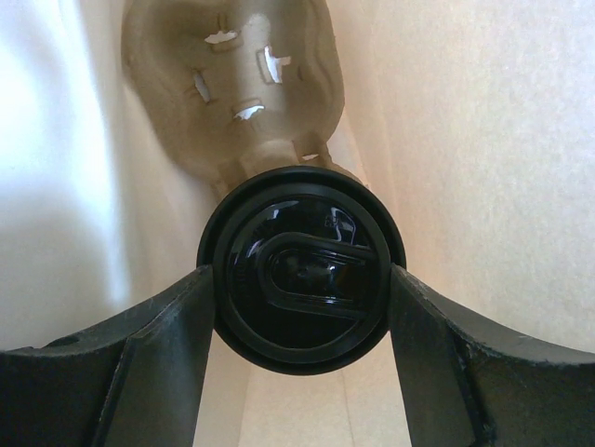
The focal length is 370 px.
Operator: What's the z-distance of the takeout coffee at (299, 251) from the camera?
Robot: approx. 14.3 centimetres
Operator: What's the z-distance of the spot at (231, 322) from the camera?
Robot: approx. 14.5 centimetres
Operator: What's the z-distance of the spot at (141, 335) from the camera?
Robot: approx. 7.9 centimetres
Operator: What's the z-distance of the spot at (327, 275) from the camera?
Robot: approx. 14.4 centimetres
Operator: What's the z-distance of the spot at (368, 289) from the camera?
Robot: approx. 14.4 centimetres
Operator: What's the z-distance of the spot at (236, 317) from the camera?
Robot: approx. 14.5 centimetres
